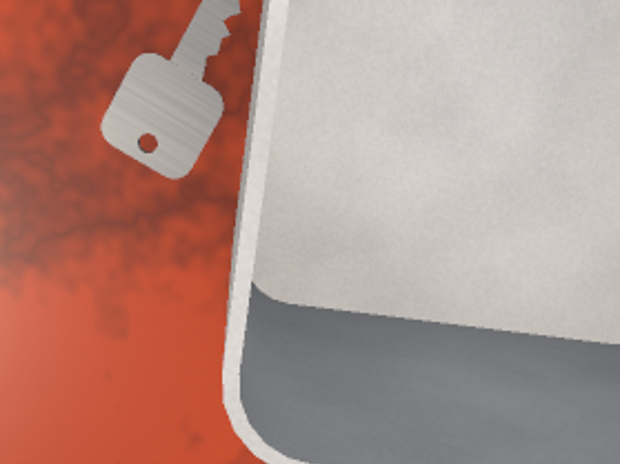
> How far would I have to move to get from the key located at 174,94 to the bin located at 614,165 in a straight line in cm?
roughly 9.1 centimetres
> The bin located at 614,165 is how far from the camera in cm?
Approximately 19.9 centimetres.
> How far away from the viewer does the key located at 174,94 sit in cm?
I'd estimate 19.0 centimetres.
